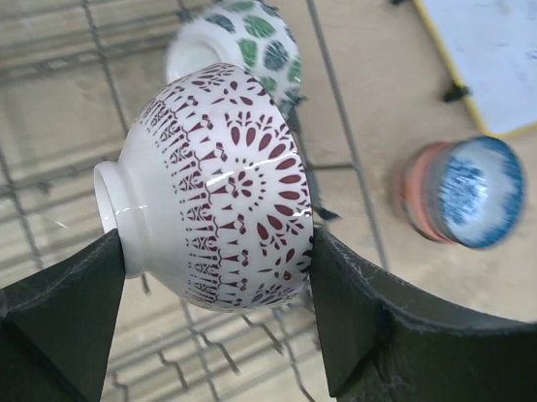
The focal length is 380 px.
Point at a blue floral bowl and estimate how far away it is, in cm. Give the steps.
Position in the image: (482, 193)
Edge pixels: (482, 137), (482, 247)
Size in pixels = 247 - 137 = 110 px
True size ≈ 11.8 cm
Depth = focal length * true size / size in pixels = 380 * 11.8 / 110 = 40.8 cm
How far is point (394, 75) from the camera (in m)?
0.488
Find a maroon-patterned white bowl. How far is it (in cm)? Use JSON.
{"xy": [204, 193], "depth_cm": 12.0}
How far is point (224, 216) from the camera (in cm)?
12.0
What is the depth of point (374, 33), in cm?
48.1
